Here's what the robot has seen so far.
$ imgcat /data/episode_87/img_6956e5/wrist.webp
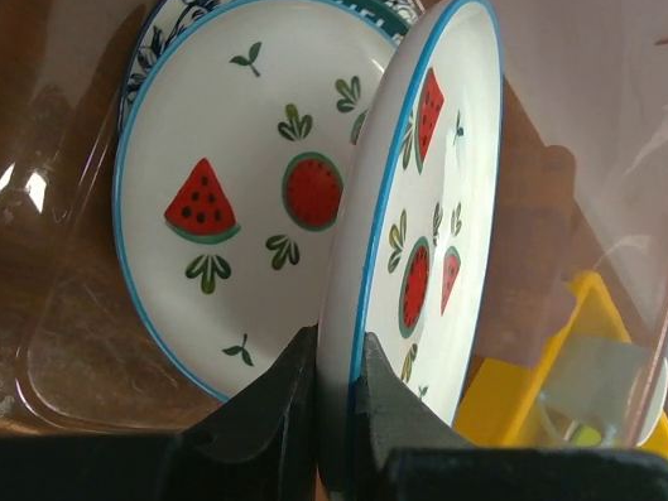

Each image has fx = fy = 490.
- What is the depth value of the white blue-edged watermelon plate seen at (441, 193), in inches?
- 8.3 inches
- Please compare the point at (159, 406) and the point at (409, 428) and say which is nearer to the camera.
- the point at (409, 428)
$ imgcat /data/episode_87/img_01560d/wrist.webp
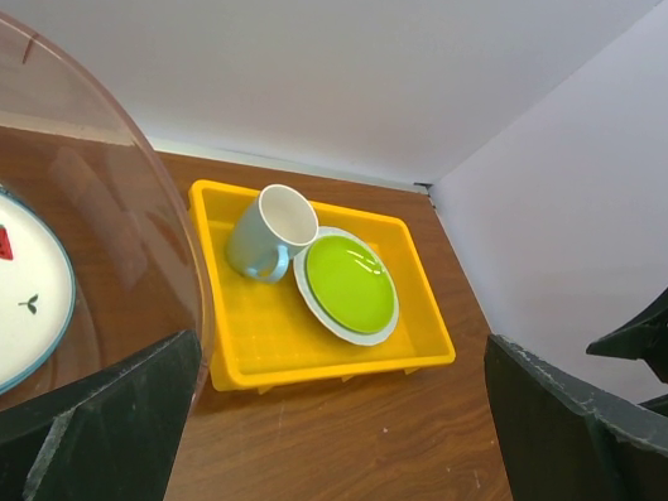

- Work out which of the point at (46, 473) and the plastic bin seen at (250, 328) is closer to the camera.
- the point at (46, 473)
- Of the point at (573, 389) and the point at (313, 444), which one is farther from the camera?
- the point at (313, 444)
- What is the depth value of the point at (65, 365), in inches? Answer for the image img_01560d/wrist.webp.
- 17.6 inches
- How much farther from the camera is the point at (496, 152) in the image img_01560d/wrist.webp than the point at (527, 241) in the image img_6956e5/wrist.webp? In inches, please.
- 26.9 inches
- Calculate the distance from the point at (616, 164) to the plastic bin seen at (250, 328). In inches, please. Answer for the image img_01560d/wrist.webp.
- 26.9 inches
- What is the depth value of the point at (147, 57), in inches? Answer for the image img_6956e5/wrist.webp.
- 7.9 inches
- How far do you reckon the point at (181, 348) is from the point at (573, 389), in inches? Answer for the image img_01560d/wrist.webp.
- 3.9 inches
